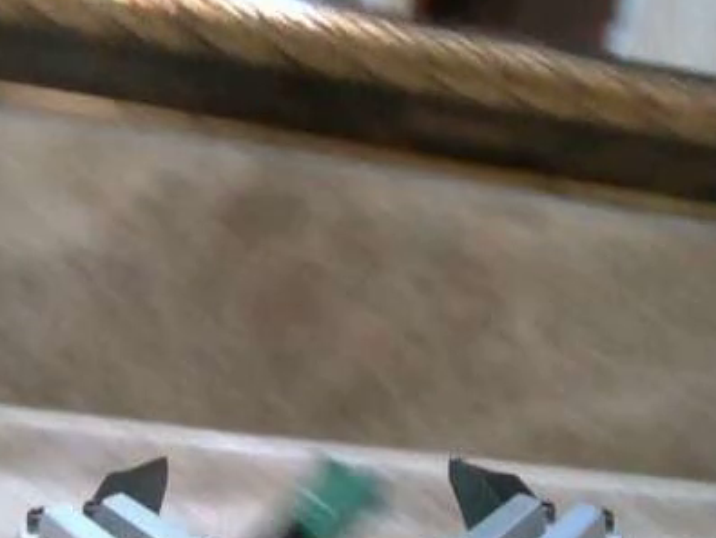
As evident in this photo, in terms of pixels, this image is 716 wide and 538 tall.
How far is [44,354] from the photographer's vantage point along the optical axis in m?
0.29

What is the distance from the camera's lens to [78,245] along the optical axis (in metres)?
0.29

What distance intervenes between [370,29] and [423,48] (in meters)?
0.03

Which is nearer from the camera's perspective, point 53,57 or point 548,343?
point 53,57

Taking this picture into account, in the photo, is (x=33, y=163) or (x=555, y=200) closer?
(x=33, y=163)

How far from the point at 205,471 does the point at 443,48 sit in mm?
197

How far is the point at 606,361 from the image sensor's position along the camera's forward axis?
362mm

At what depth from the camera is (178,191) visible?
0.968 feet

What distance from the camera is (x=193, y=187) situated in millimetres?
296

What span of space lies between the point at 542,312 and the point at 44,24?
28.4 centimetres

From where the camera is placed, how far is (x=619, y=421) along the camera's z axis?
1.216ft

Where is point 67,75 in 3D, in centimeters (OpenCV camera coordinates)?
(-14.1, -7.1, 27.3)

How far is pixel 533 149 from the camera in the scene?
328mm

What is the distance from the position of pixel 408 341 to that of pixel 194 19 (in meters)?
0.17

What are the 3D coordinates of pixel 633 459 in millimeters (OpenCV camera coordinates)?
(163, 86, 378)

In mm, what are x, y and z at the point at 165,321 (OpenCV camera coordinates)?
(-103, 21, 304)

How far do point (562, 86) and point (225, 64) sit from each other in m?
0.17

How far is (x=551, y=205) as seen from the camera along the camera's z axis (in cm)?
33.9

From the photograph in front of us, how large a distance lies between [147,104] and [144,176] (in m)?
0.03

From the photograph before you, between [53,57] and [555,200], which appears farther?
[555,200]

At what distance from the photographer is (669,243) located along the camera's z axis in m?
0.36
